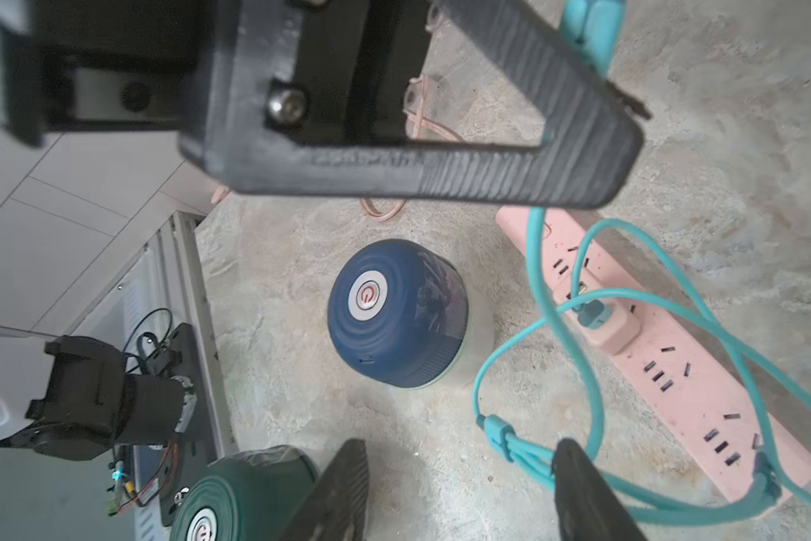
Does the extended centerline of the gripper come within 4.5 centimeters of the pale adapter at (617,329)? Write 1 for yes and 0 for no. -> 0
What advance is still needed to bring the fingertips level with the pale adapter at (617,329)? Measure in cm. Round it. -> 11
